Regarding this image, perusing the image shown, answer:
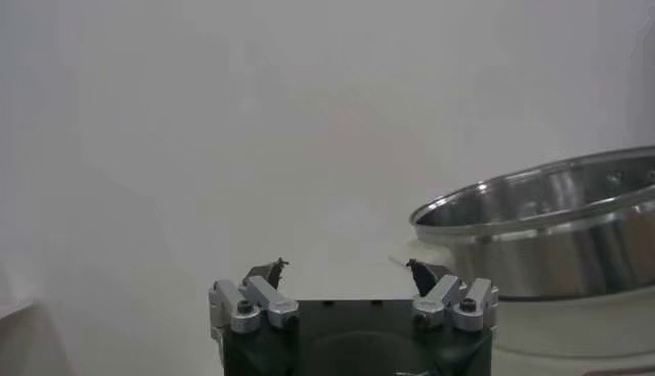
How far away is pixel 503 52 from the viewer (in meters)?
0.68

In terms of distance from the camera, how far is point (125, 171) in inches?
23.55

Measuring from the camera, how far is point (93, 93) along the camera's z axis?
0.57 m

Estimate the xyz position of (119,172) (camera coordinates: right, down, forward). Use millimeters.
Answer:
(-375, -31, 597)

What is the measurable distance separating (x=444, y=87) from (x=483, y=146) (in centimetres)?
14.6

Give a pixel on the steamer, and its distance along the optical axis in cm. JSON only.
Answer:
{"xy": [553, 230], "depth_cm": 26.3}

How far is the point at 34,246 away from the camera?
60.0 centimetres

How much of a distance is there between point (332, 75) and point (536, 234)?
1.487ft

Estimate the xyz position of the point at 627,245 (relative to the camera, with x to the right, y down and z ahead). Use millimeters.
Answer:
(222, 42, 248)

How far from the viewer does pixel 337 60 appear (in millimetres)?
610

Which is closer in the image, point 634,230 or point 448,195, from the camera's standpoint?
point 634,230

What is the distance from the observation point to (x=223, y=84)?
1.940 feet

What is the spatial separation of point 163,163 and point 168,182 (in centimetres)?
3.4

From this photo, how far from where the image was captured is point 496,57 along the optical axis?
67.9 cm

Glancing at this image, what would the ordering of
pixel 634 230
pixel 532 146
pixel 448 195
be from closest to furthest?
pixel 634 230, pixel 448 195, pixel 532 146

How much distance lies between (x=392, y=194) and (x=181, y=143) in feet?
1.33

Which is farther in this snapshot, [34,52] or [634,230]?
[34,52]

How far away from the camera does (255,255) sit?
65.2cm
